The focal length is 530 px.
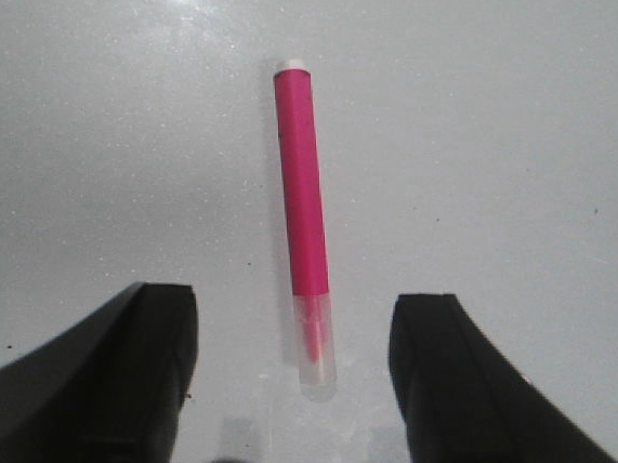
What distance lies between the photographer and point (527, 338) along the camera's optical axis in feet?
0.776

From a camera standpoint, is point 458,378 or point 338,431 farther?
point 338,431

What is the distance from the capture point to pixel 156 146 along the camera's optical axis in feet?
0.729

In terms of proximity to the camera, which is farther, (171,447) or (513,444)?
(171,447)

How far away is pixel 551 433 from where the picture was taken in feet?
0.246

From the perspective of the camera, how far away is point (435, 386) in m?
0.086

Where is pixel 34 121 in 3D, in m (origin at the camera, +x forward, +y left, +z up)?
(0.218, 0.113, 0.045)

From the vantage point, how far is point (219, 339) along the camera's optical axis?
0.222 meters

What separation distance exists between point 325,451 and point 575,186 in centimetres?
15.9

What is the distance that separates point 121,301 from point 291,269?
0.402 feet

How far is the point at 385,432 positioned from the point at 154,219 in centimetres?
13.2

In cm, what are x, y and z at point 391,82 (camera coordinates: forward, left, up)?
(23.4, -3.7, 6.6)

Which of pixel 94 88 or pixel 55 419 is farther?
pixel 94 88

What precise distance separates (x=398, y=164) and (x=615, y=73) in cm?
11.1

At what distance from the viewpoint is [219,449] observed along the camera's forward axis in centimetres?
22.1

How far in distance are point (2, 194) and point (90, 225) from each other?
0.121ft

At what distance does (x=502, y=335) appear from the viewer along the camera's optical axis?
23.5 cm

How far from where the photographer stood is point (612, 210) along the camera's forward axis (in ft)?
0.796

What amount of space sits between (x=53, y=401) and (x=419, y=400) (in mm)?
56

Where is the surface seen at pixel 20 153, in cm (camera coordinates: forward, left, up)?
(21.7, 11.8, 3.2)

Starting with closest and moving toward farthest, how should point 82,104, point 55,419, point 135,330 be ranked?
point 55,419 < point 135,330 < point 82,104

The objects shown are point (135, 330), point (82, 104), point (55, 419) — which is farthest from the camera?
point (82, 104)

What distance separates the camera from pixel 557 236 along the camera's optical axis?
24.0 cm
